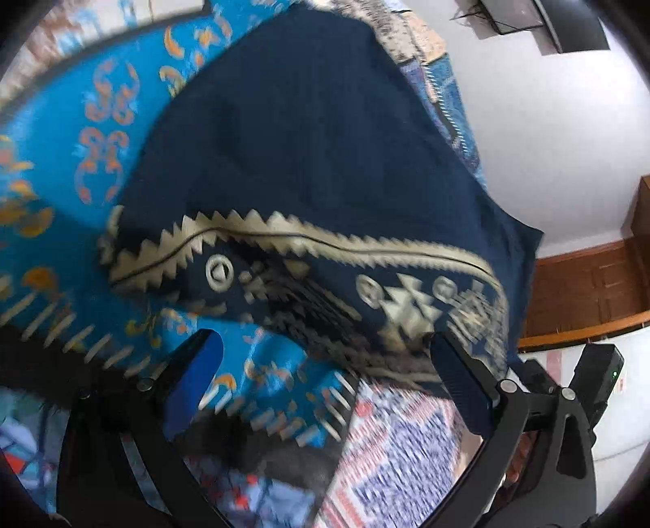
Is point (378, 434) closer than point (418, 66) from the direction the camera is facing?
Yes

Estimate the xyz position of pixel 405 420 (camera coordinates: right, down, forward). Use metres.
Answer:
(0.060, 0.117, 0.150)

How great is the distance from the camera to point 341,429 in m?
0.12

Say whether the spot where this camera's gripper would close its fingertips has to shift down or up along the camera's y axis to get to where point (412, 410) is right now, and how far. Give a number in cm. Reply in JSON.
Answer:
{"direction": "down", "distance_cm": 7.8}

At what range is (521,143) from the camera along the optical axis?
41.26 inches

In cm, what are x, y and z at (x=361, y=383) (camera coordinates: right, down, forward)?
(2.3, 7.5, 14.0)

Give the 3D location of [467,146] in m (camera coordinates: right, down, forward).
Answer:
(0.354, -0.286, 0.497)

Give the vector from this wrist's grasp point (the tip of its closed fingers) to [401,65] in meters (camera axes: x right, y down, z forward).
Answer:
(0.126, -0.355, 0.167)

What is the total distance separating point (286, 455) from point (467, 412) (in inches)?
3.39

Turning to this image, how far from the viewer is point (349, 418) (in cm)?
12.5

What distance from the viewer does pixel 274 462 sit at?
0.295 feet

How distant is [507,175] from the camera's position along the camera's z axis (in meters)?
1.29

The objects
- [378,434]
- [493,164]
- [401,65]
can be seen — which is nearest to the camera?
[378,434]

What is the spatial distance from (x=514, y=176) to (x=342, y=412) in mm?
1854

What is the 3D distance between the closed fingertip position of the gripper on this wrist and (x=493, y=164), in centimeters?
173.7

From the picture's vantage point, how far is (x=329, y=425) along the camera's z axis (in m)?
0.12

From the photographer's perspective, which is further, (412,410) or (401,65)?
(401,65)

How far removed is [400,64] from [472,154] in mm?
351

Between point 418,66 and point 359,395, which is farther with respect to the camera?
point 418,66

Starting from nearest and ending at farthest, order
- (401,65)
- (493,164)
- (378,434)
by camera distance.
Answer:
(378,434) → (401,65) → (493,164)

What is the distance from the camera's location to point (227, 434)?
91 millimetres

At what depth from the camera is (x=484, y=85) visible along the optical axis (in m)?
0.87

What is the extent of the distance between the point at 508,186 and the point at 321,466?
1.93m

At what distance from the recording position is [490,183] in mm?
1416

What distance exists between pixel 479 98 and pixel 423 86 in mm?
1052

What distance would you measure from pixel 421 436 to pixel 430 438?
1.3 centimetres
